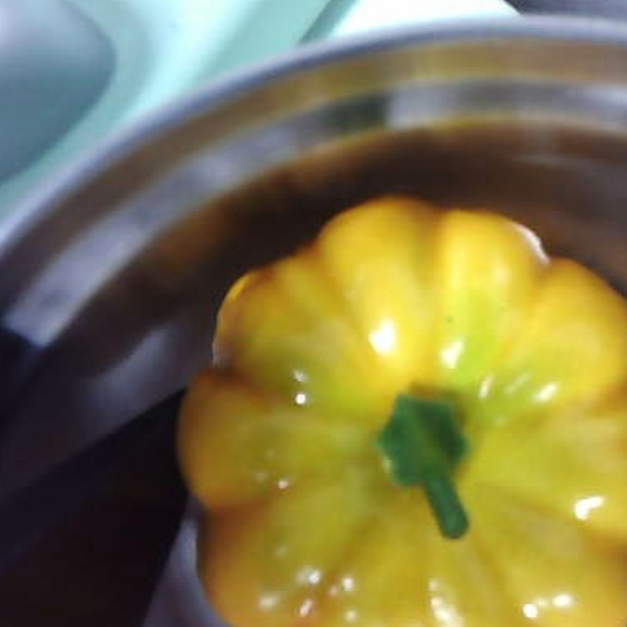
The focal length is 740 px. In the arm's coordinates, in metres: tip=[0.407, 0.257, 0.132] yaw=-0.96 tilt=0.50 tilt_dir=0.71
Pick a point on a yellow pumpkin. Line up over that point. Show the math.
Yellow pumpkin: at (424, 338)
Spot straight below the gripper: (426, 412)
Gap right in the image ≈ 0.001 m
Gap up in the image ≈ 0.012 m
Image right, in the arm's axes = (cos(yaw), sin(yaw)) = (cos(-0.96), sin(-0.96)) = (0.574, -0.819)
Image up, in the arm's axes = (-sin(yaw), cos(yaw)) = (0.819, 0.574)
Move = gap right * image right + gap up * image up = 0.001 * (0.574, -0.819) + 0.012 * (0.819, 0.574) = (0.010, 0.006) m
Target = tip + move = (0.407, 0.257) + (0.010, 0.006) = (0.417, 0.263) m
Distance to move = sqrt(0.010^2 + 0.006^2) = 0.012 m
Already lined up (within 0.02 m)? 0.012 < 0.02, so yes
